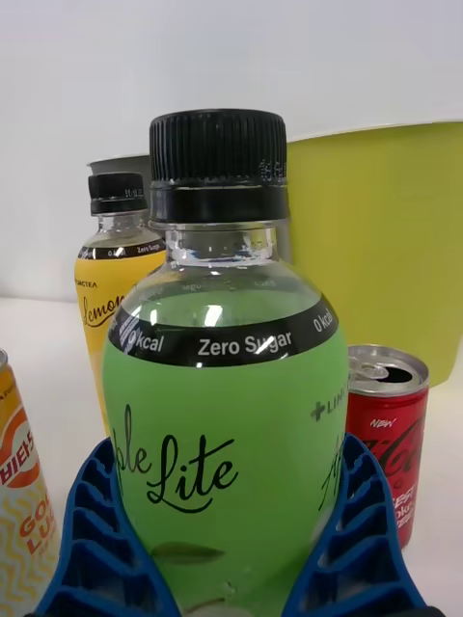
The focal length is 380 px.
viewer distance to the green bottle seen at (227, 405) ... 3.2 inches
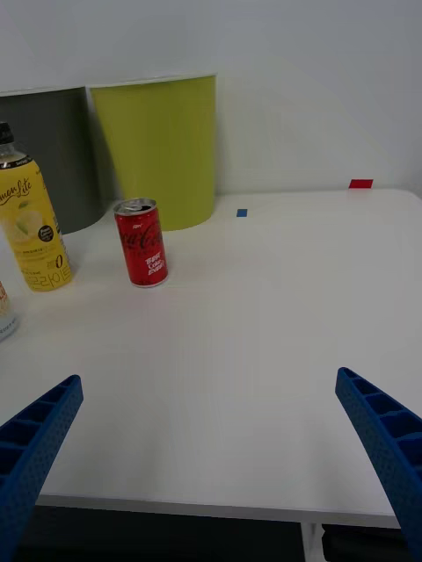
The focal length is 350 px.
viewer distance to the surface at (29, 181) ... 15.3 inches
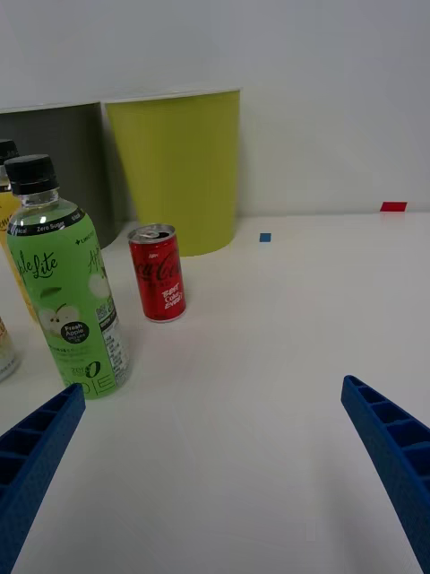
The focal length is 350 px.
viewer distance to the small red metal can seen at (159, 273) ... 14.8 inches
